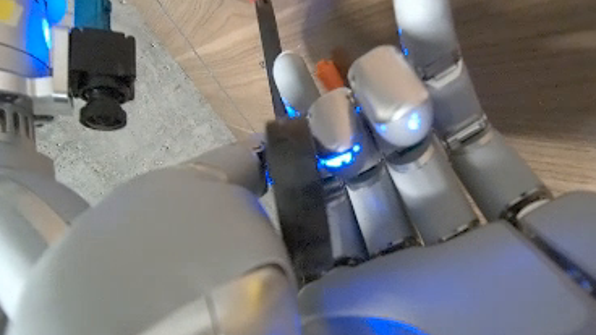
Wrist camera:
Compared with the point at (245, 110), is the point at (18, 78) farther from the camera? True or false? false
the depth at the point at (327, 0)? 255 millimeters
From the point at (18, 78), how far is the point at (216, 238)? 158 millimeters
How far from the camera would you say the point at (25, 258) is? 121 millimeters
Report the depth value at the point at (442, 59). 99 millimeters
